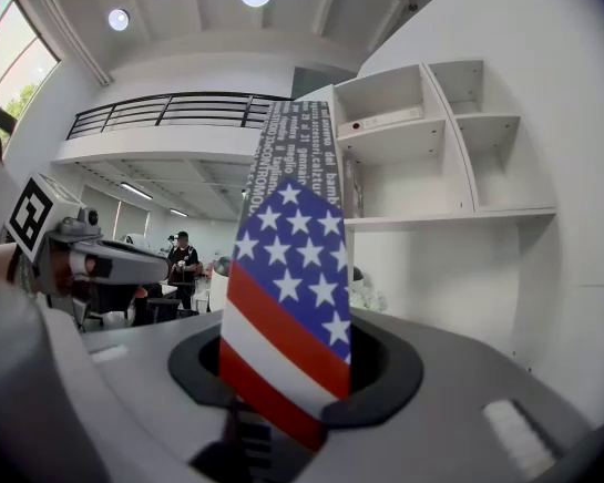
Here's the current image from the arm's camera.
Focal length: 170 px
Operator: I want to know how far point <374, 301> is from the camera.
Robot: ~0.506 m.
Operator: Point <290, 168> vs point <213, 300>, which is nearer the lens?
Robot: Point <290, 168>.
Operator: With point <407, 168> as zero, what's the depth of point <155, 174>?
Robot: ~2.136 m.
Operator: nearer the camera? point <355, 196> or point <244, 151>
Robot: Point <355, 196>.
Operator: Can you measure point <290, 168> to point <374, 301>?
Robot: ~0.539 m.
